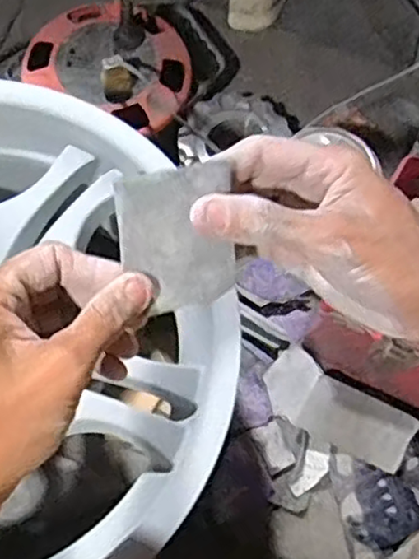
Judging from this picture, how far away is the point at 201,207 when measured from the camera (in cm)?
29.8

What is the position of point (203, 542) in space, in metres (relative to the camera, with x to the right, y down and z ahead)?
(-0.006, 0.262, 0.661)

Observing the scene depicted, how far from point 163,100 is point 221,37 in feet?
0.561

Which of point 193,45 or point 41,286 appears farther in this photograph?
point 193,45

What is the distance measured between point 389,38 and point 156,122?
353 millimetres

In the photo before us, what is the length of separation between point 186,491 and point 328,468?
271mm

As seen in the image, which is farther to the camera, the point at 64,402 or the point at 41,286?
the point at 41,286

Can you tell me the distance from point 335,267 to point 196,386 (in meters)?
0.253

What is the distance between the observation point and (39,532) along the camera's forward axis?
654 mm

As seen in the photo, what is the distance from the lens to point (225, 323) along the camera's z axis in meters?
0.529

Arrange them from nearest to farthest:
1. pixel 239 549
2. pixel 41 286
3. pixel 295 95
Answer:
pixel 41 286 < pixel 239 549 < pixel 295 95

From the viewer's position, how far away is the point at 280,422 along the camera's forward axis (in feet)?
2.371

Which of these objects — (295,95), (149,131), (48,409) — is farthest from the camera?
(295,95)

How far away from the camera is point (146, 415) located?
509 mm

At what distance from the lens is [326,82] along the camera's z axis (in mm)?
856

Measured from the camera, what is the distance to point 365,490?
2.198 ft

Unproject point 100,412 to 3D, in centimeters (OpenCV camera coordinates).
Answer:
(-8.4, 10.1, 50.1)

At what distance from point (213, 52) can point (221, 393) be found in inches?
18.58

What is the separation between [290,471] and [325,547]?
3.32 inches

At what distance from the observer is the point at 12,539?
644mm

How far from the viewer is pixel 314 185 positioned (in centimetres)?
32.9

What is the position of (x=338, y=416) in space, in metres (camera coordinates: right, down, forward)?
(0.135, 0.145, 0.710)

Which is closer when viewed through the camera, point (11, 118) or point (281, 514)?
point (11, 118)
